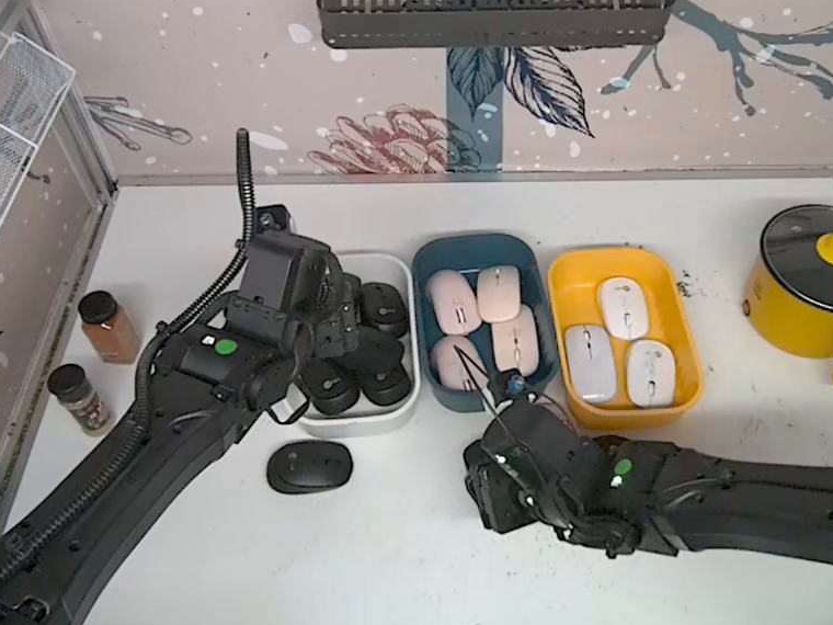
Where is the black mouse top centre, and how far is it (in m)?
(384, 381), 0.972 m
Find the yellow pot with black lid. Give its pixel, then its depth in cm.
(819, 281), 96.0 cm
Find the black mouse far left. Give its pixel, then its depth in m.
(294, 466), 0.904 m
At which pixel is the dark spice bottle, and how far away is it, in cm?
(65, 382), 89.3 cm
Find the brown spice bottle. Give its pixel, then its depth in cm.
(115, 333), 97.8 cm
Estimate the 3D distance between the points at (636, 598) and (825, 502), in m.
0.400
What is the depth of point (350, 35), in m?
0.932
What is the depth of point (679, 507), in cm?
58.0
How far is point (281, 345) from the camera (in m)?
0.621
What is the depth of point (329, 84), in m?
1.158
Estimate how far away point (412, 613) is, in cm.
83.8
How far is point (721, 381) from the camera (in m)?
1.000
